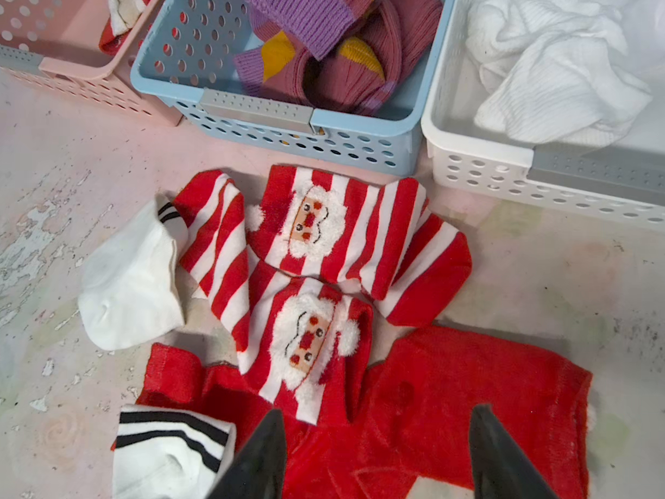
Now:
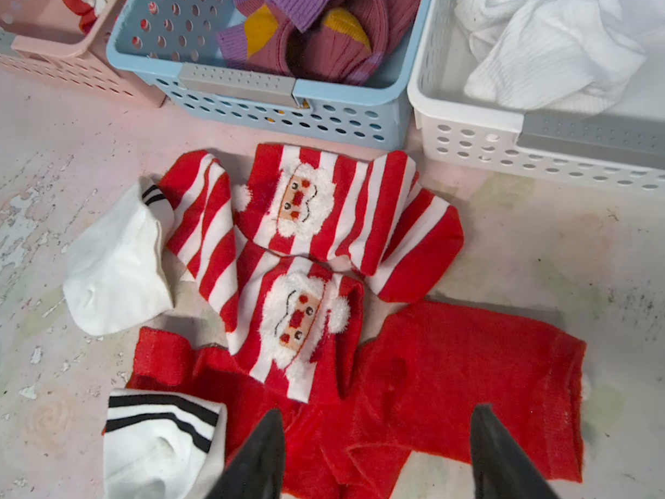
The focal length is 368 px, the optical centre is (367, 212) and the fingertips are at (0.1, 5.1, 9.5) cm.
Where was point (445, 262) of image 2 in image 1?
[454, 288]
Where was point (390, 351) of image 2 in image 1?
[398, 375]
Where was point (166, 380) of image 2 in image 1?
[176, 397]
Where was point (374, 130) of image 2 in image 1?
[386, 156]
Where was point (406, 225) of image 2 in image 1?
[416, 250]
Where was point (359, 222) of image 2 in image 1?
[369, 246]
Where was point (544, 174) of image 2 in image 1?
[551, 204]
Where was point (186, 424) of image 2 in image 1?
[196, 442]
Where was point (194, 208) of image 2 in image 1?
[207, 226]
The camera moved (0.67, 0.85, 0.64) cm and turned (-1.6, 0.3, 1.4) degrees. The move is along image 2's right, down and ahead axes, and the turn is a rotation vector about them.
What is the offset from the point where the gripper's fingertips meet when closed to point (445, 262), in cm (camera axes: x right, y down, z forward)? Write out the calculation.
Match in image 1: (454, 288)
Lens distortion: small, but non-square pixels can throw off triangulation
Depth by eye ≈ 24.4 cm
Right of the camera ≈ 5.2 cm
Down from the camera ≈ 3.1 cm
From the fingertips = (right, down, depth) − fingertips = (5.2, 3.1, 24.4) − (0.1, 5.1, 9.5) = (5.1, -2.0, 14.9) cm
Between the fingers? no
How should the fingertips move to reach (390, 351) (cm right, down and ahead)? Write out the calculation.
Match in image 1: (398, 375)
Lens distortion: small, but non-square pixels can throw off triangulation
Depth by eye ≈ 23.3 cm
Right of the camera ≈ 1.5 cm
Down from the camera ≈ 8.2 cm
From the fingertips = (right, down, depth) − fingertips = (1.5, 8.2, 23.3) − (0.1, 5.1, 9.5) = (1.4, 3.1, 13.8) cm
Between the fingers? no
